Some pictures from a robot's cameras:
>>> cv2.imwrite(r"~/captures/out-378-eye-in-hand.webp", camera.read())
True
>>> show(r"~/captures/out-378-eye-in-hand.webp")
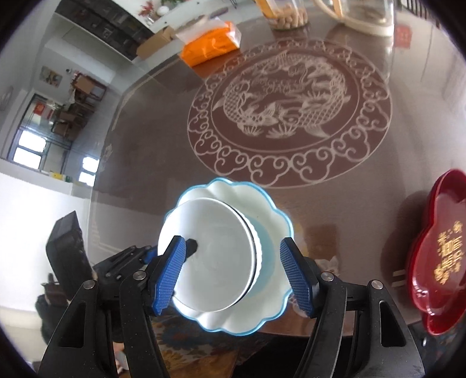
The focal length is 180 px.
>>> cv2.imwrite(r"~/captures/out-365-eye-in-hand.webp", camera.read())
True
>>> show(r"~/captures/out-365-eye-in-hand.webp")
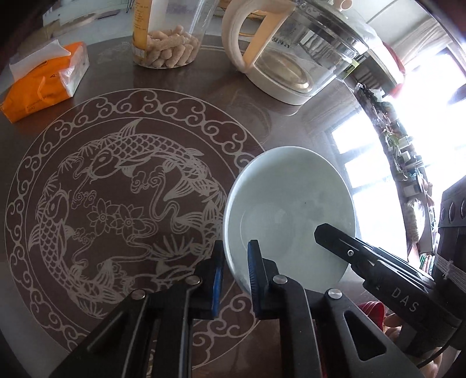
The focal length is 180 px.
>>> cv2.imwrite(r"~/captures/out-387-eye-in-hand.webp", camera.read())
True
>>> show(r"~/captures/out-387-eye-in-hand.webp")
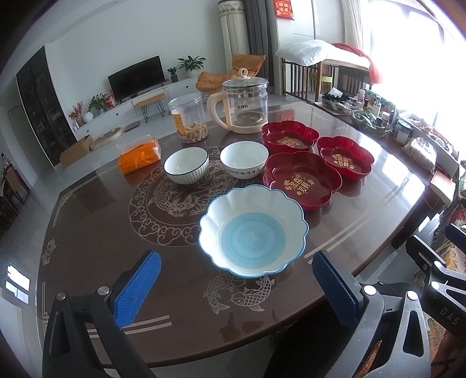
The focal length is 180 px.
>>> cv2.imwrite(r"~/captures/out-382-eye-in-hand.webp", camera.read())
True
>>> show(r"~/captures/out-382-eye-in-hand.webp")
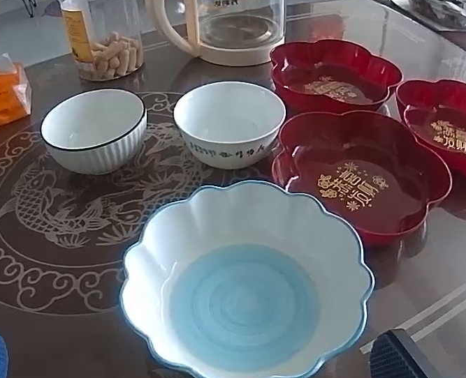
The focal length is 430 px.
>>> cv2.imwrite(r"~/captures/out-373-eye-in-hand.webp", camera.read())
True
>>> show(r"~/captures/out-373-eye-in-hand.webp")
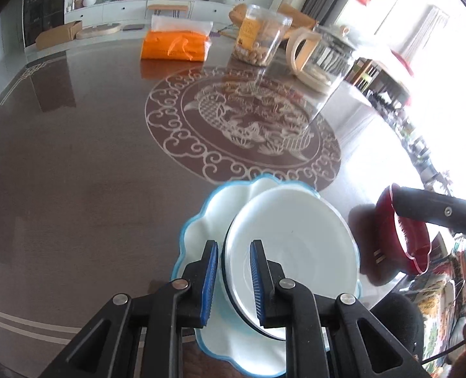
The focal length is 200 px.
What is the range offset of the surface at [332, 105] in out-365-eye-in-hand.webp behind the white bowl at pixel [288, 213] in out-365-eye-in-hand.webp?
0.184 meters.
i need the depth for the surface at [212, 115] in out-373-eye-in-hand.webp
0.282 meters.
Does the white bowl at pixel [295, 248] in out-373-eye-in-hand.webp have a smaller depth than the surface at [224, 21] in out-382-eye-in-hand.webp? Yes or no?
Yes.
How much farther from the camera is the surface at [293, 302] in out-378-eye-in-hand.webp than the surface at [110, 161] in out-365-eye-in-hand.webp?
0.033 meters.
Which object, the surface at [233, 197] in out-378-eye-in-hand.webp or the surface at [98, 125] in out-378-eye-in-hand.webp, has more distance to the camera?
The surface at [98, 125] in out-378-eye-in-hand.webp.
